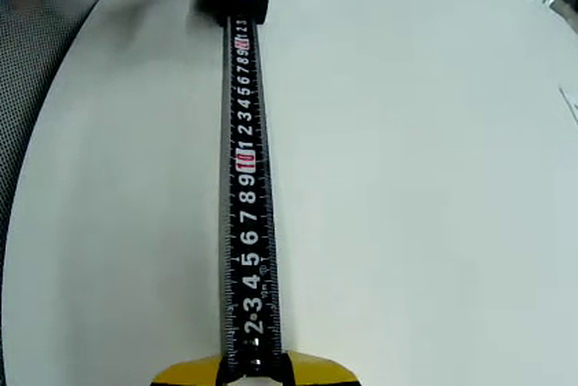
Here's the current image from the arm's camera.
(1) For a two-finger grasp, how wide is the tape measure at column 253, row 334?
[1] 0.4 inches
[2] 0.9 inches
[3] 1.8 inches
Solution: 2
